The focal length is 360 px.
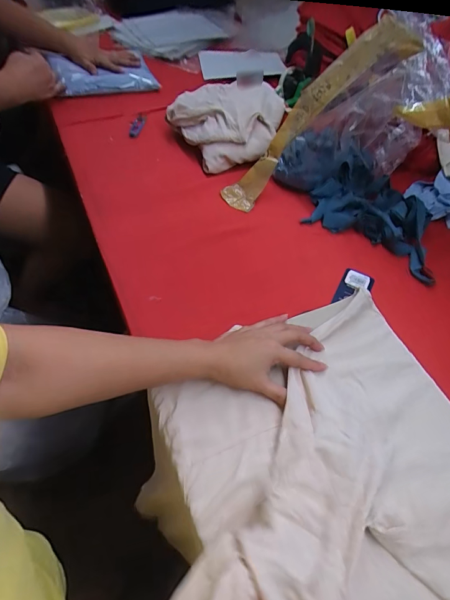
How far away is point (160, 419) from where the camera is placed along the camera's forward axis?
1.375 ft

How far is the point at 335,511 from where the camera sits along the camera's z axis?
13.88 inches

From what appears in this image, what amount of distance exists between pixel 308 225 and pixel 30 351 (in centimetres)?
50.1

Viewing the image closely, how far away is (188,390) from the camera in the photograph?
1.405 ft

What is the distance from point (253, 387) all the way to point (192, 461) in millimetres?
107

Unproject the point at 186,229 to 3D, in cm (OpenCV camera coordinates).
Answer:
(-7.1, -13.1, 66.0)

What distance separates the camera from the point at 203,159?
0.710m

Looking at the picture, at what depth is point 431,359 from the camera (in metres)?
0.494

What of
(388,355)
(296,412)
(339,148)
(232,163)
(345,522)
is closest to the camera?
(345,522)

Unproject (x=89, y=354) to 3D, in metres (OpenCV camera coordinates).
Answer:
(-0.125, 0.050, 0.328)

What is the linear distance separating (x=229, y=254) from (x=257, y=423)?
328 millimetres

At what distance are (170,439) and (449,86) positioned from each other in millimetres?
546

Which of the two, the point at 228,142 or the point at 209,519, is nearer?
the point at 209,519

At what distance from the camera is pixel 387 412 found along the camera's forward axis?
0.428 m

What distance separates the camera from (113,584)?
2.815 feet

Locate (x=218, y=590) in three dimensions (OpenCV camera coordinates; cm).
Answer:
(-0.5, 22.4, 27.5)

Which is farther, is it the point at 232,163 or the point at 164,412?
the point at 232,163

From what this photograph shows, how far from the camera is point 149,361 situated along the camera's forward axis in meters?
0.365

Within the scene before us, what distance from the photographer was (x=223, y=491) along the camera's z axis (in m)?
0.373

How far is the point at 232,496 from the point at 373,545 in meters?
0.141

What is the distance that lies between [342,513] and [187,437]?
0.174m

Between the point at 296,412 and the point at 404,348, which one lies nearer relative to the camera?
the point at 296,412

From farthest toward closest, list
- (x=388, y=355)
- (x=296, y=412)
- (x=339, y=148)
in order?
(x=339, y=148) → (x=388, y=355) → (x=296, y=412)
